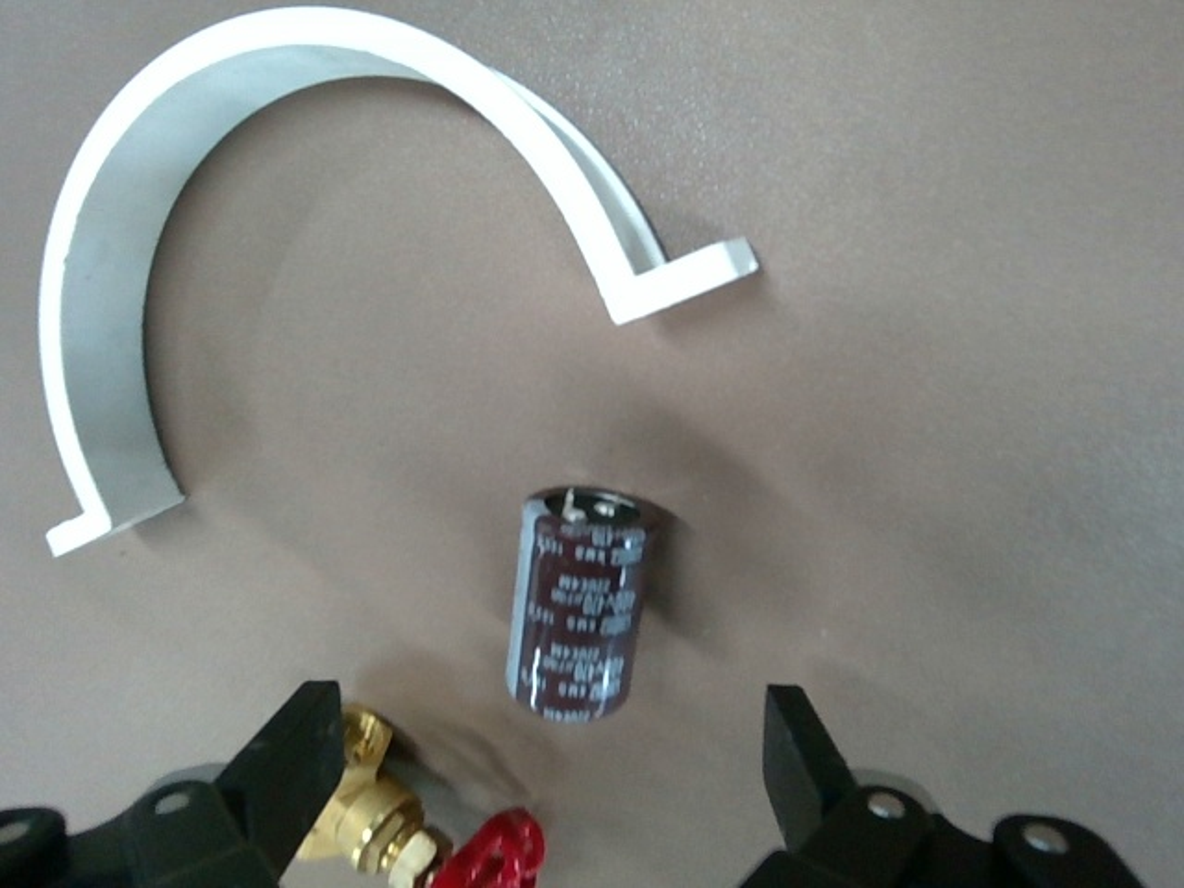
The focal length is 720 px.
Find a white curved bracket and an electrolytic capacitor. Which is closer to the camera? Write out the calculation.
White curved bracket: at (130, 241), depth ≈ 18.3 cm
Electrolytic capacitor: at (579, 600), depth ≈ 15.3 cm
Depths: 15.3 < 18.3
Closer: electrolytic capacitor
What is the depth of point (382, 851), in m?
0.188
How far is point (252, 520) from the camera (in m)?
0.206
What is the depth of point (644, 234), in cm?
15.2
